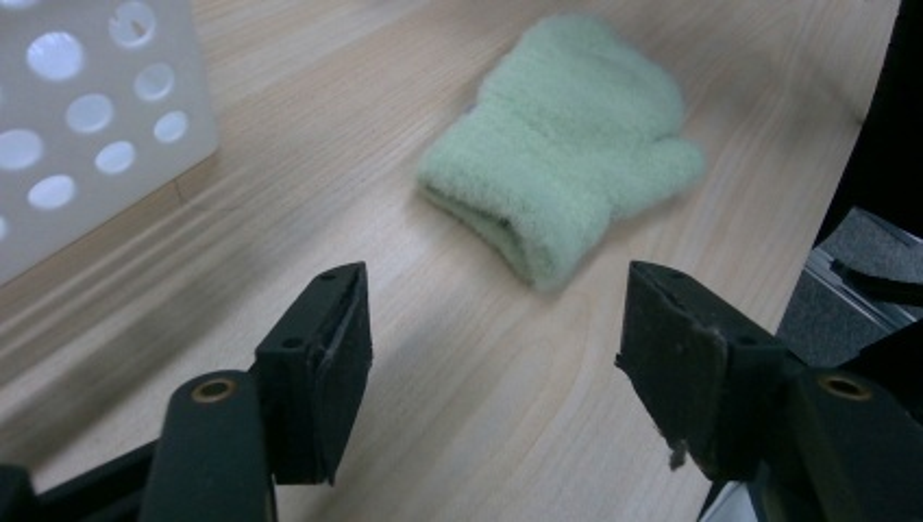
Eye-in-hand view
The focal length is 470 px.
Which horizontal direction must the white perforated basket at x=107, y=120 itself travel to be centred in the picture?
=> right
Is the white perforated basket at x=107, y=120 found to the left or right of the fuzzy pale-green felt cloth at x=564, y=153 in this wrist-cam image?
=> left
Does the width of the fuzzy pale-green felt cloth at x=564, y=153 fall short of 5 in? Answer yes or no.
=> yes
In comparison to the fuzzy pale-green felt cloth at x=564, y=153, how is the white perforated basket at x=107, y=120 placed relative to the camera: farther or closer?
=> closer
